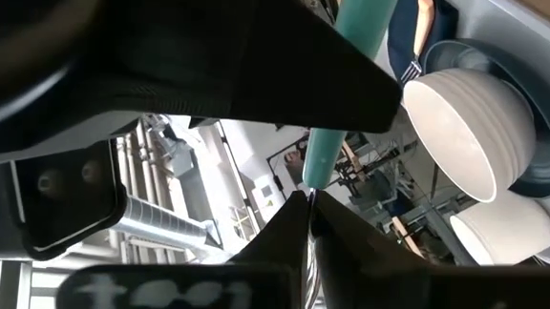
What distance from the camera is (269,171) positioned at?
4.13m

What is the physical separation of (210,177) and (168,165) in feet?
1.91

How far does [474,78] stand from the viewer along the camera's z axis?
0.28 m

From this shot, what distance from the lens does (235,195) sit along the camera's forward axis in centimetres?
412.5

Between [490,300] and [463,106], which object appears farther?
[463,106]

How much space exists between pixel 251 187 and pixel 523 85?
395.2cm

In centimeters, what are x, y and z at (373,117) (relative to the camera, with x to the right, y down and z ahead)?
(2.1, -0.8, 6.6)

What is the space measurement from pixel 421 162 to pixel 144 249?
3623 millimetres

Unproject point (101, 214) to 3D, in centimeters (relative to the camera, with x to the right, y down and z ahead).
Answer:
(-6.9, 2.4, 12.4)

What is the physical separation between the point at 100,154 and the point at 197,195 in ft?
13.56

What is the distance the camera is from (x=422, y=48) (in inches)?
16.13

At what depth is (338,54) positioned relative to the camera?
0.06 metres

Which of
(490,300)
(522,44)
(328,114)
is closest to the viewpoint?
(490,300)

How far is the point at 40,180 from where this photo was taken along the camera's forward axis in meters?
0.11

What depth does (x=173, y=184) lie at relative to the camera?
160.90 inches

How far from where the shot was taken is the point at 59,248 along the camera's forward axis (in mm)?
110

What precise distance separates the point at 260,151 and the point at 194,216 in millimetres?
1204

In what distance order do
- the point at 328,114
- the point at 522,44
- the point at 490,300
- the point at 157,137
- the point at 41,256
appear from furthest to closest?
the point at 157,137
the point at 522,44
the point at 41,256
the point at 328,114
the point at 490,300

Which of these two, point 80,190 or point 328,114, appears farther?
point 80,190

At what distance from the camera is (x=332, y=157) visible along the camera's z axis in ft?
0.29

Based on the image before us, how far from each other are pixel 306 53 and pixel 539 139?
328 mm

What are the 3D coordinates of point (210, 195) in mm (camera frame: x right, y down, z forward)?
(-848, 534, 4118)

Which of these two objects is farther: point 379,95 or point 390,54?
point 390,54
